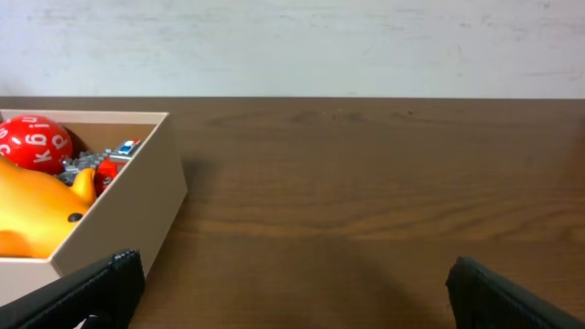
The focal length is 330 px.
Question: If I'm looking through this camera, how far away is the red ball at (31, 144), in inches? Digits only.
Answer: 11.9

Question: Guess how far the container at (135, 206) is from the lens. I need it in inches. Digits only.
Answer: 10.7

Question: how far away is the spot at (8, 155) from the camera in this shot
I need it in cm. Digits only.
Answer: 29.3

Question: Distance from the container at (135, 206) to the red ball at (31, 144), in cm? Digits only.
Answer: 12.9

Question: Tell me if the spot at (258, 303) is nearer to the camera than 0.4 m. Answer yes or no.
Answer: Yes

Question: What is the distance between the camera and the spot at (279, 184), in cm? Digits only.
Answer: 39.6

